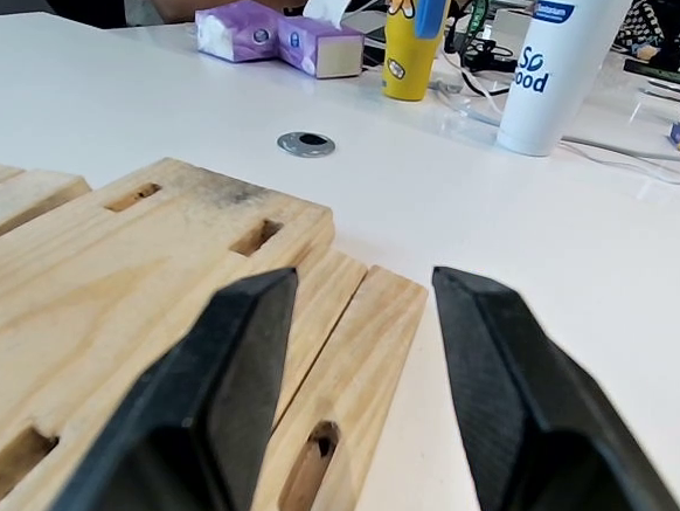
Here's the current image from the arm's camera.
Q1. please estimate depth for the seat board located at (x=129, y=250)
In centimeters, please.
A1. It's roughly 18.4 cm from the lens.

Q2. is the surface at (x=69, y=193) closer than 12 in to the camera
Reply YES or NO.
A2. YES

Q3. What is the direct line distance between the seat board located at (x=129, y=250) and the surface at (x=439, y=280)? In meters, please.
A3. My estimate is 0.160 m.

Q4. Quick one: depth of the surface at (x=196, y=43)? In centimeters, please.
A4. The surface at (x=196, y=43) sits about 67.3 cm away.

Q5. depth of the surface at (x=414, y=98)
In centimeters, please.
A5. About 53.4 cm.

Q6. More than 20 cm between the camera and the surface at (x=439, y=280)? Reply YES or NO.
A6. NO

